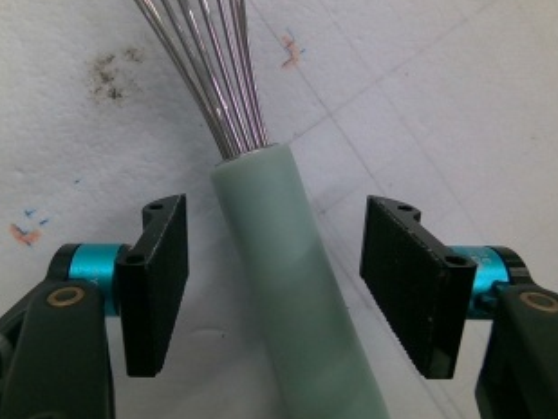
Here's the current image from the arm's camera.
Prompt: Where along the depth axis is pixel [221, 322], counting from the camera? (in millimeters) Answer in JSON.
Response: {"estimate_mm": 117}

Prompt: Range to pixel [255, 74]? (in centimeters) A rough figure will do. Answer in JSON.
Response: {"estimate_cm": 12}

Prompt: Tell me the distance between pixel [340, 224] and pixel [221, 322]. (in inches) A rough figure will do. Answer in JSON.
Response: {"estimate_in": 2}

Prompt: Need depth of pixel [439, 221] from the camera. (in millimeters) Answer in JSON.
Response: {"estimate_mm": 132}

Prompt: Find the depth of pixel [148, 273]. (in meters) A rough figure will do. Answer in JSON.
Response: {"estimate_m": 0.07}

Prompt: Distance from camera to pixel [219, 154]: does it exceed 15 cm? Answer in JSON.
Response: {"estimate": false}

